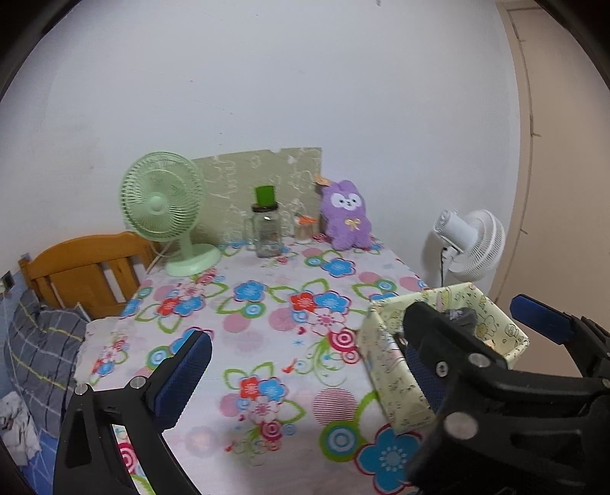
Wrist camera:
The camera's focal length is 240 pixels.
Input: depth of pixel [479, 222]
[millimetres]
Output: About 682 millimetres from the camera.
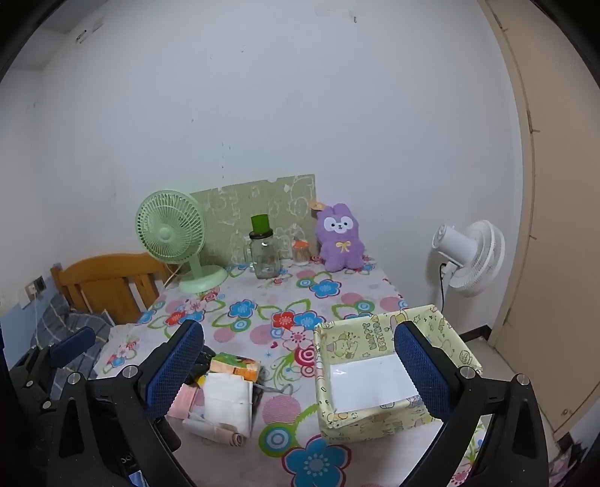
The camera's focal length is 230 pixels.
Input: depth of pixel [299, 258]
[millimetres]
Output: About 749 millimetres from the camera.
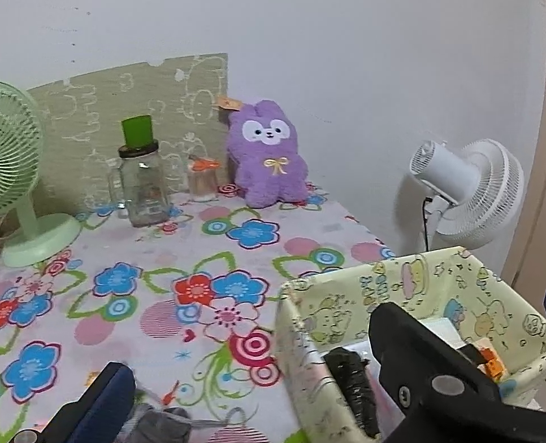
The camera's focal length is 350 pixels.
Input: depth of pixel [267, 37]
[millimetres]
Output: About 646 millimetres from the camera.
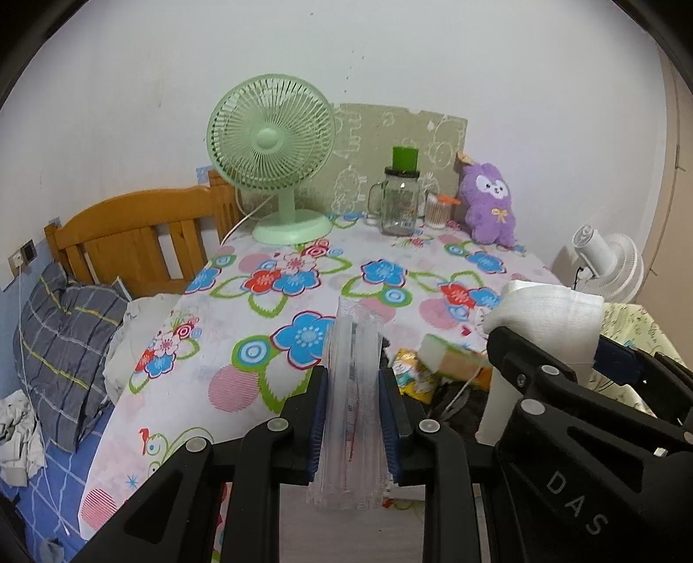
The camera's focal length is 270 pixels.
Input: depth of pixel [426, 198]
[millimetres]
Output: About 611 millimetres from the camera.
